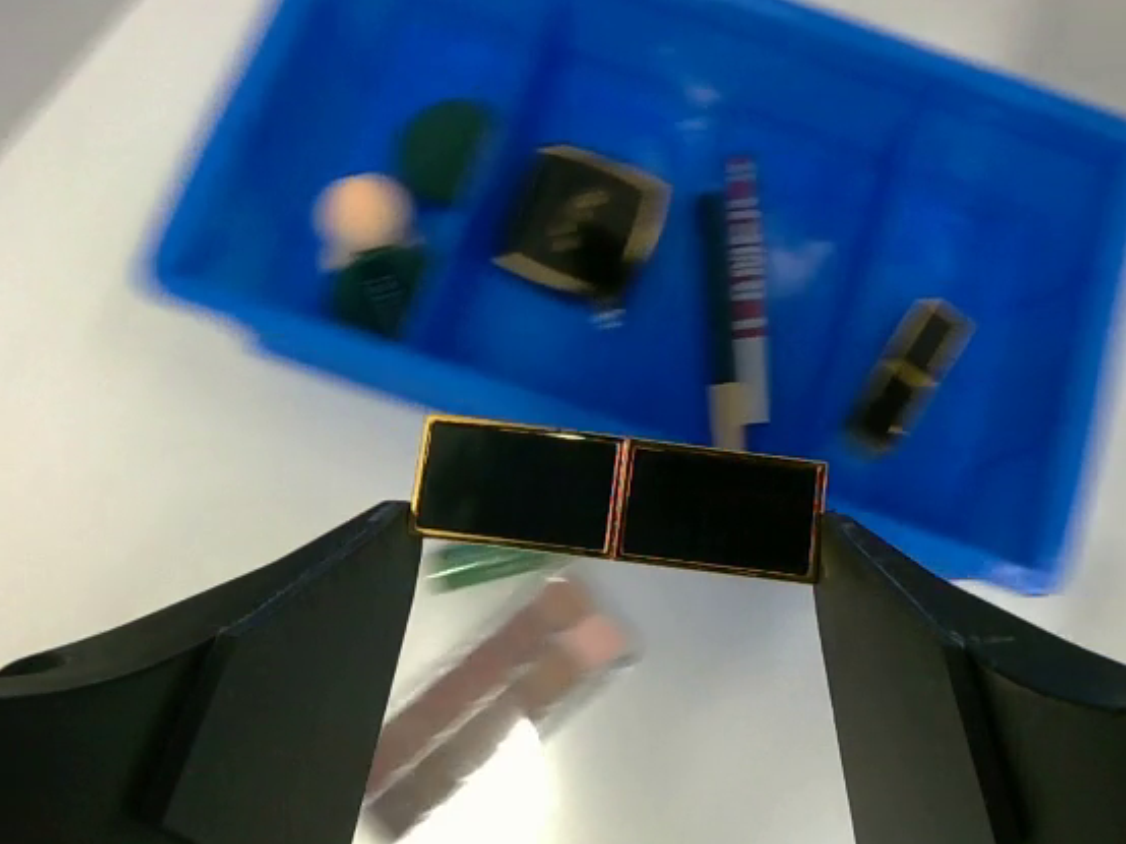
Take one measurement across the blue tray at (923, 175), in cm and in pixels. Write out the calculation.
True span ≈ 34.9 cm
Edges: (240, 83), (1101, 364)
Apparent span = sqrt((1101 - 240)^2 + (364 - 83)^2) = 906 px
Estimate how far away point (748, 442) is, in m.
0.36
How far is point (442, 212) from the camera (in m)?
0.37
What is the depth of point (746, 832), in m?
0.33
